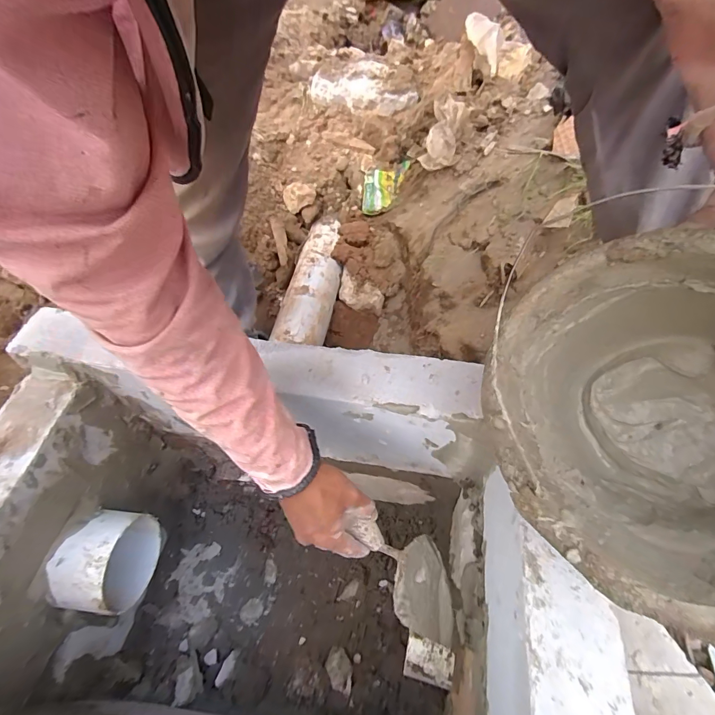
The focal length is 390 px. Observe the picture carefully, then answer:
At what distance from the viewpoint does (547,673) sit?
0.294 m

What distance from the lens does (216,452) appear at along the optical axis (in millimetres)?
652

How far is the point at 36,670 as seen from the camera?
46.9 centimetres

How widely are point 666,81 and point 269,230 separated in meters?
0.803

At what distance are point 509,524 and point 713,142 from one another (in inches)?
13.32

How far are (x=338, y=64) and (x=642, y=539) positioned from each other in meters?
1.395

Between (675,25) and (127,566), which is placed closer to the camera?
(675,25)

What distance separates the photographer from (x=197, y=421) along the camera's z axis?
1.047 feet

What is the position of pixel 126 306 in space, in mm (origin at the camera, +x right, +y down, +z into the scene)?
(-146, -32, 248)

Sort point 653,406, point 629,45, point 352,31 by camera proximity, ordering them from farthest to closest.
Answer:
point 352,31
point 653,406
point 629,45

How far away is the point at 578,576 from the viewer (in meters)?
0.329

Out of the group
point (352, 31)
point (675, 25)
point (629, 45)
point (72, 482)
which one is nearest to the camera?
point (675, 25)

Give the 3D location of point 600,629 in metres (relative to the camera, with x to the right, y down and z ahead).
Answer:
(0.196, 0.219, 0.308)

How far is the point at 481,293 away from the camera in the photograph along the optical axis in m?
0.737

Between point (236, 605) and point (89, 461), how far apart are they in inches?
15.85

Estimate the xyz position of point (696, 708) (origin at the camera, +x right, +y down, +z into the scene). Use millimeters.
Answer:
(332, 344, 373)

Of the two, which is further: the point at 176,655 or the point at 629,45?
the point at 176,655

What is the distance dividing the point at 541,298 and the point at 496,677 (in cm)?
36.2

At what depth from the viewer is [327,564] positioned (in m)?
0.761

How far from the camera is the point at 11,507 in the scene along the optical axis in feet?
1.349

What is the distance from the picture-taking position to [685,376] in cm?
34.2

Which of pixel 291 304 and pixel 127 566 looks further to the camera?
pixel 291 304

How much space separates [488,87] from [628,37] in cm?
63.7
